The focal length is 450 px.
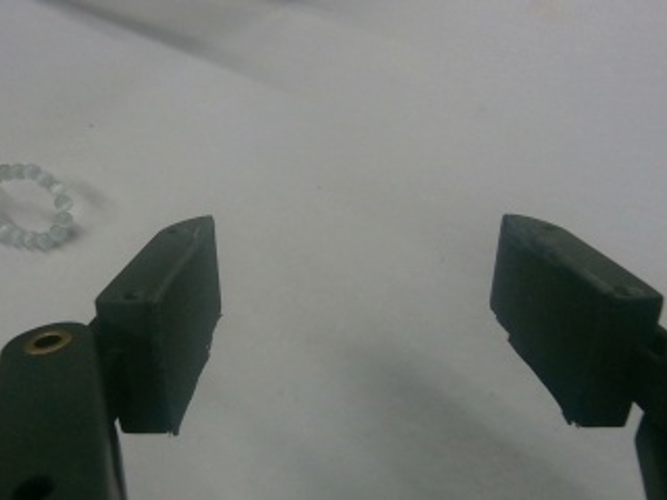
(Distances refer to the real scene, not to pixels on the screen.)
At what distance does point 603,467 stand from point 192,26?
0.276 meters

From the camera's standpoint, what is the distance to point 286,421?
0.130 meters

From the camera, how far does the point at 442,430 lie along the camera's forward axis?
128 millimetres

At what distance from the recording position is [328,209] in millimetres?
175

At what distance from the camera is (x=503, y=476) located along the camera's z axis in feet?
0.396

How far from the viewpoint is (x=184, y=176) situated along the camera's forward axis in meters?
0.188

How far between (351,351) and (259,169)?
0.288 ft

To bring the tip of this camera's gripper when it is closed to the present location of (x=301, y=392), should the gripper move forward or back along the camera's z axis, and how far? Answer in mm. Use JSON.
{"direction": "forward", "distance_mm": 22}

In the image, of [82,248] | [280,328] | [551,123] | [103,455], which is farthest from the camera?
[551,123]

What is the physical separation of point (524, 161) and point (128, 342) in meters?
0.168

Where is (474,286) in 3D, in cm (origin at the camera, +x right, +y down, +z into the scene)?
(4.7, 1.2, 15.4)

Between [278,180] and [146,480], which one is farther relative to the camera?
[278,180]

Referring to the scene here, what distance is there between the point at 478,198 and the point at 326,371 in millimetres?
89

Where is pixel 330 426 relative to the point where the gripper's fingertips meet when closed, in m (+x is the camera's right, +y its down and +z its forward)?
(-0.007, 0.044, 0.017)

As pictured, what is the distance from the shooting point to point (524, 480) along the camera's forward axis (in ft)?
0.394

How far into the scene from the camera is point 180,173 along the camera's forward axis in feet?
0.618

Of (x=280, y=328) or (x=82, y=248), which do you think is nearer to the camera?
(x=280, y=328)

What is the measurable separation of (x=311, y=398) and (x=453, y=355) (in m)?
0.045

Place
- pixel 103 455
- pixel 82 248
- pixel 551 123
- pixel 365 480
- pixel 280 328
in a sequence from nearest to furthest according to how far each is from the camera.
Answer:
pixel 103 455, pixel 365 480, pixel 280 328, pixel 82 248, pixel 551 123

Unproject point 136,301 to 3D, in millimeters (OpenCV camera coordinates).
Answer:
(-30, 8, 68)

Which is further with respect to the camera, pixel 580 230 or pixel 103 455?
pixel 580 230

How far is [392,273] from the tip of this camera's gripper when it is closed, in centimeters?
4.7

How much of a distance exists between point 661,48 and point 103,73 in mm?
280

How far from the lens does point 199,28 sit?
0.836ft

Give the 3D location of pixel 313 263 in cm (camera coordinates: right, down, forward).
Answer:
(-0.7, 0.5, 16.1)

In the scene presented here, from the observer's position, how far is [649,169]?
181mm

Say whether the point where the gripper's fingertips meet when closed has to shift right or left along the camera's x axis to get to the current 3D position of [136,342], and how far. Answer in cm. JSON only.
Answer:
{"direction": "left", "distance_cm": 3.7}
